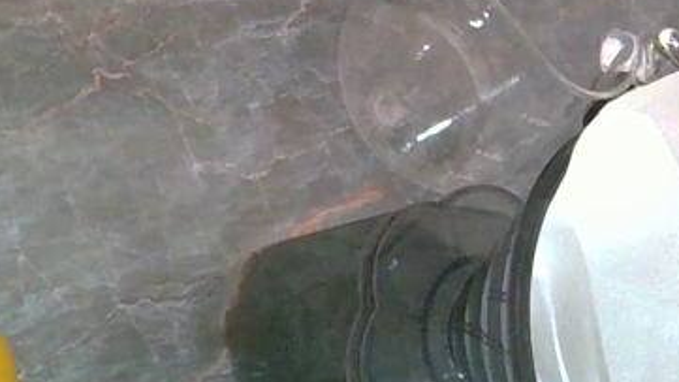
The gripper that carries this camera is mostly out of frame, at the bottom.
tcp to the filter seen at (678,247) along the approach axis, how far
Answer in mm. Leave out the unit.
61
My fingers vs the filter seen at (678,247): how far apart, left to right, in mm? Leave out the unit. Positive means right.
65
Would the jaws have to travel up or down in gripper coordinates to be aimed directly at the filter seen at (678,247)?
down
